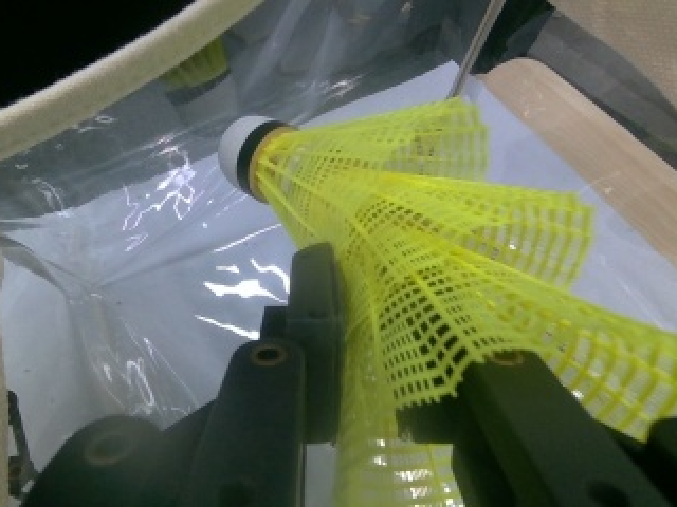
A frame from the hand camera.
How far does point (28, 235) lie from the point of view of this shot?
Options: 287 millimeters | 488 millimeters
287 millimeters
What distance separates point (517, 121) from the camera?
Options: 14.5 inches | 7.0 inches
14.5 inches
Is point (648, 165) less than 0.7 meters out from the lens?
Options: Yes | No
Yes
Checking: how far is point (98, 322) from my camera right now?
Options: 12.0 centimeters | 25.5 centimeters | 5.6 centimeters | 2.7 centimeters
25.5 centimeters
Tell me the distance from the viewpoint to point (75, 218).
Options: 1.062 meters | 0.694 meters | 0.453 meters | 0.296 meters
0.296 meters
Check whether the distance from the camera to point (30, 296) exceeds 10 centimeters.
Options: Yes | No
Yes
